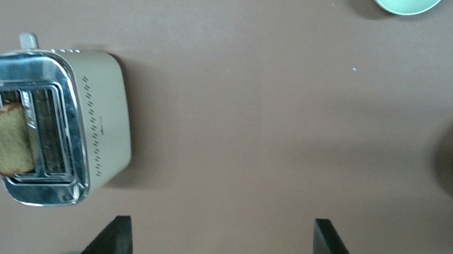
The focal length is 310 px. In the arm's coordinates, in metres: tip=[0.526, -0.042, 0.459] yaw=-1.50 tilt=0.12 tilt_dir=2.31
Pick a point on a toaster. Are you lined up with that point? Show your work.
Toaster: at (68, 91)
Spot straight below the gripper: (258, 112)
Offset right in the picture ≈ -0.277 m
Offset up in the picture ≈ 0.061 m
Picture right, in the arm's axes = (cos(yaw), sin(yaw)) = (cos(-1.50), sin(-1.50)) = (0.071, -0.997)
Picture up, in the arm's axes = (-sin(yaw), cos(yaw)) = (0.997, 0.071)
Move = offset right × picture right + offset up × picture up = -0.277 × (0.071, -0.997) + 0.061 × (0.997, 0.071) = (0.041, 0.280) m
Goal = tip + move = (0.526, -0.042) + (0.041, 0.280) = (0.567, 0.238) m
Distance to move = √(0.041² + 0.280²) = 0.283 m
Lined up (within 0.02 m)? 0.283 ≥ 0.02, so no
